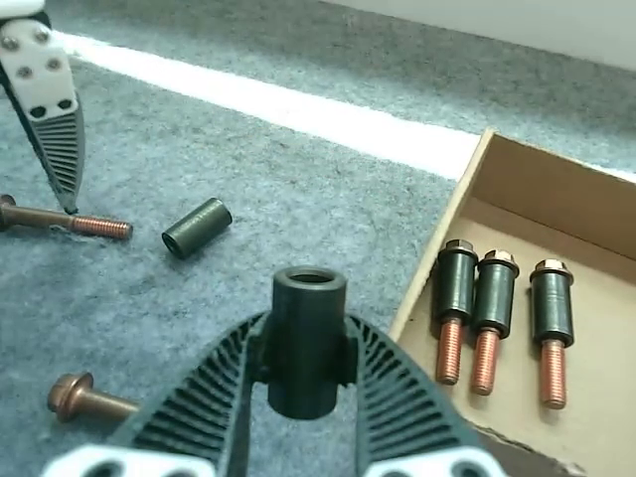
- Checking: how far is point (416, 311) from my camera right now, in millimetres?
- 228 mm
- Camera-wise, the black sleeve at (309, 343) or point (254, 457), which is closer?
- The black sleeve at (309, 343)
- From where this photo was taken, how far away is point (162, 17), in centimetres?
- 38.3 cm
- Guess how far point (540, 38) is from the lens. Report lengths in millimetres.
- 396 mm
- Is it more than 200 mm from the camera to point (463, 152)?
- Yep
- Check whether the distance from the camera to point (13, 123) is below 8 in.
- Nope
